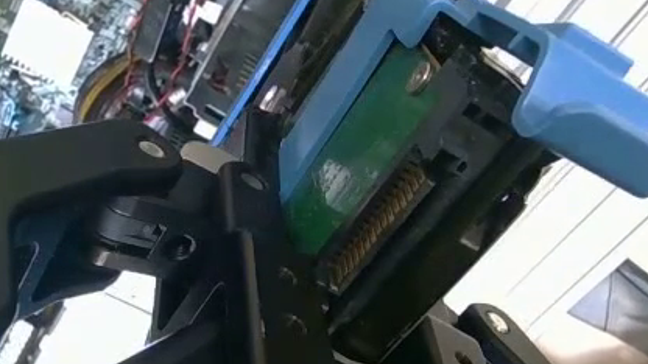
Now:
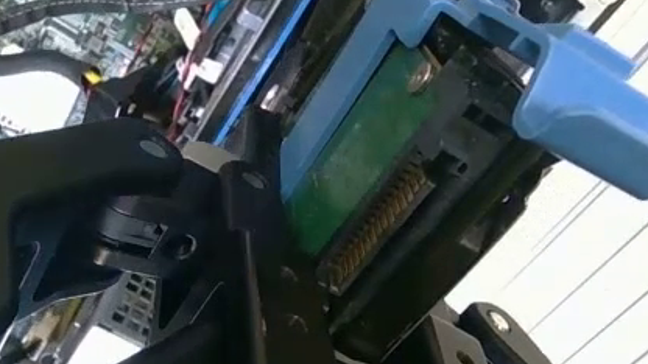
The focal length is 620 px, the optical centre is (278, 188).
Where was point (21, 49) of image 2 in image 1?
[38, 0]
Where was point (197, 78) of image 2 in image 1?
[199, 20]
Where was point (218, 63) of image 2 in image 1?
[218, 4]
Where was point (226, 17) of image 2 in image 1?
out of view
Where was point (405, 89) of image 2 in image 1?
on the gripper
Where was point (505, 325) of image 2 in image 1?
on the gripper
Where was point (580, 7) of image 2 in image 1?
out of view
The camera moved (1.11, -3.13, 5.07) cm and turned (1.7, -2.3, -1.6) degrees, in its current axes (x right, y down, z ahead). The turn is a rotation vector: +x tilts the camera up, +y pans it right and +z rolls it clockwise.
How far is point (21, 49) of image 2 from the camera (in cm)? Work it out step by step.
In image 1: (38, 0)
Lens distortion: small
With the camera's turn undone = (38, 0) rotated by (-1.7, 2.3, 1.6) degrees = (73, 16)
Disparity in x = 73 − 21 = 52 px
Pixels from centre = 73 − 278 = -205 px
Depth = (focal length × move right − pixels from centre × move ahead) ÷ disparity = (620 × 1.11 − (-205) × 5.07) ÷ 52 = (688.2 − (-1039.35)) ÷ 52 = 1727.55 ÷ 52 = 33.2 cm
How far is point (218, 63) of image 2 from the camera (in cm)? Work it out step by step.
In image 1: (218, 4)
Lens distortion: small
With the camera's turn undone = (218, 4) rotated by (-1.7, 2.3, 1.6) degrees = (248, 23)
Disparity in y = 23 − 63 = -40 px
Pixels from centre = 23 − 188 = -165 px
Depth = (focal length × move down − pixels from centre × move ahead) ÷ disparity = (620 × (-3.13) − (-165) × 5.07) ÷ (-40) = (-1940.6 − (-836.55)) ÷ (-40) = -1104.05 ÷ (-40) = 27.6 cm
